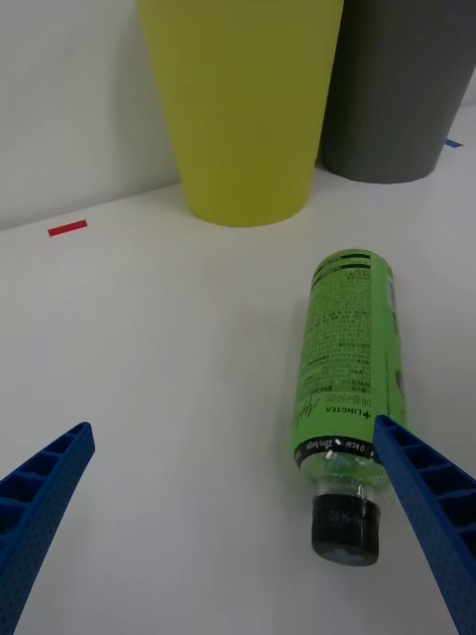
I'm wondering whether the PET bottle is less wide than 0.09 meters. Yes
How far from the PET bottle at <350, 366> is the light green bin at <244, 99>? Just about 0.264 meters.
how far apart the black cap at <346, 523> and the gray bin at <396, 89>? It's about 0.450 meters.
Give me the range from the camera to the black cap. 0.175 meters or so.
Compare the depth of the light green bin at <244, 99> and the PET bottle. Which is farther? The light green bin.
